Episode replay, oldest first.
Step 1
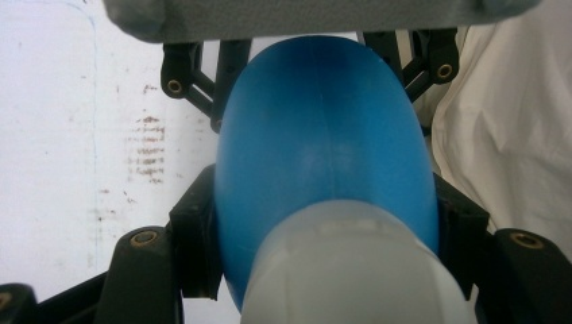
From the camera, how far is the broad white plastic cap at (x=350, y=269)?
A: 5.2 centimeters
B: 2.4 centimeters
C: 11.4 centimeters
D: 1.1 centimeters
A

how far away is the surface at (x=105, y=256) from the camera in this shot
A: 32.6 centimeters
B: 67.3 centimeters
A

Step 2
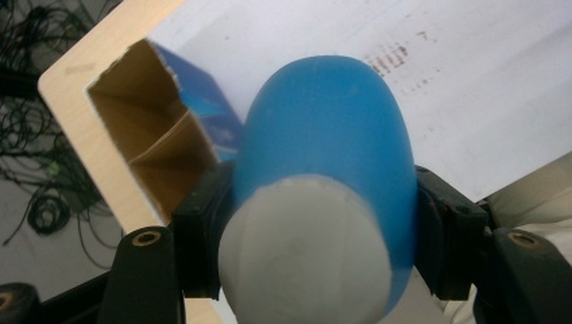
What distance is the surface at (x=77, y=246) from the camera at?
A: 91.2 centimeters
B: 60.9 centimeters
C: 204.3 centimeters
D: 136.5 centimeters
D

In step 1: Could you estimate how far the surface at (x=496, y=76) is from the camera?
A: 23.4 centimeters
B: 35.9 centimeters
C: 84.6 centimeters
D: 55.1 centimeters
B

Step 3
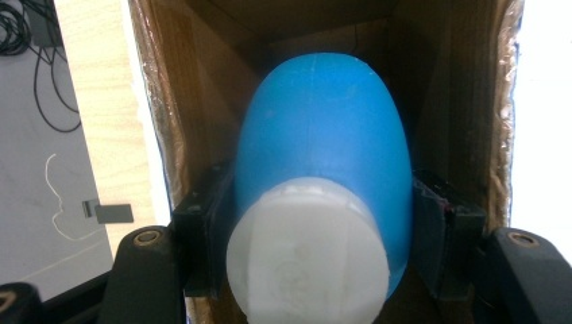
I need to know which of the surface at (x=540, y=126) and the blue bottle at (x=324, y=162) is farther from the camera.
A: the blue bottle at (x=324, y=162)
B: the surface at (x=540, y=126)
B

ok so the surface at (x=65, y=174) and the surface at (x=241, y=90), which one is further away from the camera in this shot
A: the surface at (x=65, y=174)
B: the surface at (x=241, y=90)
A

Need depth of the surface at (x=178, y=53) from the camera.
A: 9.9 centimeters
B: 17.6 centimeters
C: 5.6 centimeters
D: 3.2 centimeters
A

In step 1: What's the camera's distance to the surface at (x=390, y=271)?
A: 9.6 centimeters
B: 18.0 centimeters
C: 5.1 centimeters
C

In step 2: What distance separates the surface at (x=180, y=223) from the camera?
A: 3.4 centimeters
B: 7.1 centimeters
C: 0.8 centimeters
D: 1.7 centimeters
B

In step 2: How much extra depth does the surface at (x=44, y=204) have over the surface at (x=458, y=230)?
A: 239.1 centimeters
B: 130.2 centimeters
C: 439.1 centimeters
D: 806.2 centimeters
B

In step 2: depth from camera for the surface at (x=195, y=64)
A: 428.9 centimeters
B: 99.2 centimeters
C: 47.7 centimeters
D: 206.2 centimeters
C

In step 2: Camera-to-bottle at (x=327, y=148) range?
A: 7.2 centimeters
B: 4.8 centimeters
A

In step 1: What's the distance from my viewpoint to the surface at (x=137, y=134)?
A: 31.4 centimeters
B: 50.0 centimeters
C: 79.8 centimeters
A

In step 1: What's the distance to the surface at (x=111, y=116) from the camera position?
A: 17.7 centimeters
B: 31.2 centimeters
B

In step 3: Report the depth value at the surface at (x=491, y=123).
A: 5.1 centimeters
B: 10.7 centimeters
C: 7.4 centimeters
C

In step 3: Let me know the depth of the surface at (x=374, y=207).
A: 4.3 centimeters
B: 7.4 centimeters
B

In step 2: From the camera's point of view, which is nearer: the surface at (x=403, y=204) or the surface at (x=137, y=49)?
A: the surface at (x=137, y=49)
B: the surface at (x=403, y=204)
B

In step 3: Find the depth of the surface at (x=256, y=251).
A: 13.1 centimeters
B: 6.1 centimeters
B

